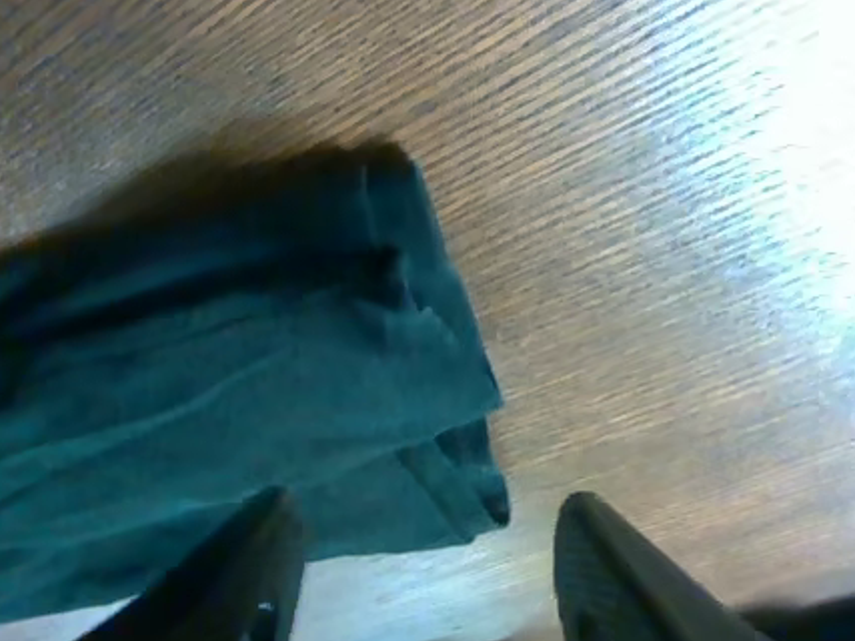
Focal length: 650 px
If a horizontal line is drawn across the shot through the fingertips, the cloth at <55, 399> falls above it.
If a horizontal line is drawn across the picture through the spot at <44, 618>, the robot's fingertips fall above it.
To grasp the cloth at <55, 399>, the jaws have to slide left.
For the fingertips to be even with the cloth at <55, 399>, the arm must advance 5.3 centimetres.
